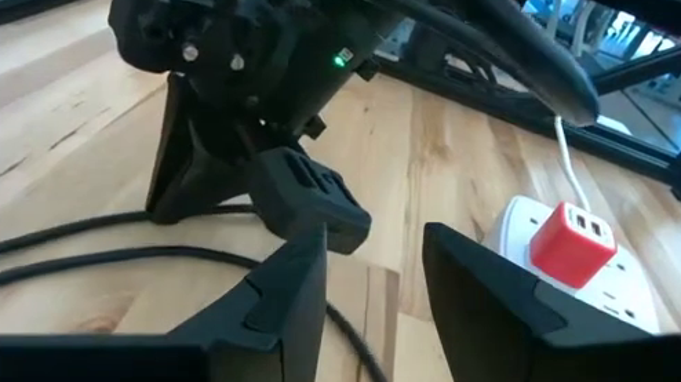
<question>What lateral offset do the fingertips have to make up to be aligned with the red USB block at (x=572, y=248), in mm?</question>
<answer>right: 107mm</answer>
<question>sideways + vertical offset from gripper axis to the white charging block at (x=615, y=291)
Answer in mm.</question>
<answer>right: 136mm / down: 86mm</answer>
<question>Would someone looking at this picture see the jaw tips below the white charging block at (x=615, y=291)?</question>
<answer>nope</answer>
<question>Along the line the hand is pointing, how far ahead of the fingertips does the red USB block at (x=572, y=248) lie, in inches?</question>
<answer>4in</answer>
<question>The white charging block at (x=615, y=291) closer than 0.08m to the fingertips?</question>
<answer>nope</answer>
